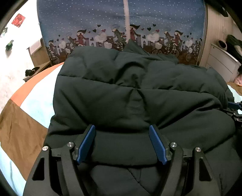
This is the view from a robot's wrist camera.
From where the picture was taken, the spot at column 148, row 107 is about thirteen centimetres away.
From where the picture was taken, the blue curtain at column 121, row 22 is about forty-one centimetres away.
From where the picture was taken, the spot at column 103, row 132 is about twelve centimetres away.
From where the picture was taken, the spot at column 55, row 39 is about forty-nine centimetres away.
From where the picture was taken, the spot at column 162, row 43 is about fifty-nine centimetres away.
